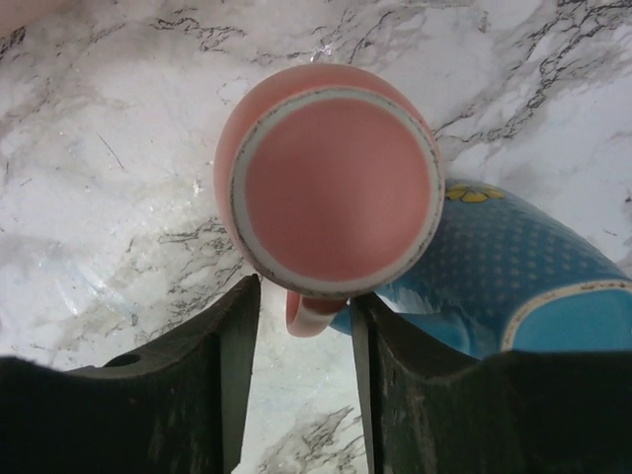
If this photo were mirrored left-to-right, would the pink mug at (336, 188) then appear to the right of the blue mug at (513, 267)?
Answer: yes
In the camera's view, which way would the blue mug at (513, 267) need to slide to line up with the pink mug at (336, 188): left or right?
Answer: left
